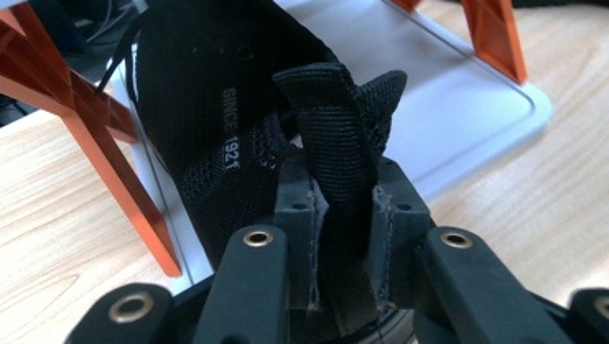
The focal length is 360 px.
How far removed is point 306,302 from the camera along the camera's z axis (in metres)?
0.081

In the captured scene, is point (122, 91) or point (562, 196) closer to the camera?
point (562, 196)

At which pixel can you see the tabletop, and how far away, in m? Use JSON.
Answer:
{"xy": [27, 237], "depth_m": 0.225}

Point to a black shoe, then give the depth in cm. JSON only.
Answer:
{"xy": [224, 145], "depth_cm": 13.3}

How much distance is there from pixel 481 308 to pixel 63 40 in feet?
5.348

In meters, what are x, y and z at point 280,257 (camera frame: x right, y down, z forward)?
(-0.004, 0.016, 0.067)

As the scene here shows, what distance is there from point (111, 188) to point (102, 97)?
3.05 inches

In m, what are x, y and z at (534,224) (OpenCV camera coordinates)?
(0.119, 0.027, 0.186)

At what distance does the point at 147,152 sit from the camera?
0.788ft

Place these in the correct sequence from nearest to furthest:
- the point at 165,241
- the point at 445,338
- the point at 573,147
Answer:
the point at 445,338
the point at 165,241
the point at 573,147

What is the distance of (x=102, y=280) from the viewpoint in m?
0.202

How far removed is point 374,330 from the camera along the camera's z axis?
10.4 centimetres

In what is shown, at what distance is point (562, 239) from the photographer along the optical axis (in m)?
0.179

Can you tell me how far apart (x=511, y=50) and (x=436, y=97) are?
0.051 metres

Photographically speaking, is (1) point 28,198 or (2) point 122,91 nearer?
(1) point 28,198

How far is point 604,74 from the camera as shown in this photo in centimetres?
23.5

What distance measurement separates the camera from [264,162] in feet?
0.399

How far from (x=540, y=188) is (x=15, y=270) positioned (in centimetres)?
30.8

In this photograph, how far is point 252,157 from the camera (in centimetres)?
12.5
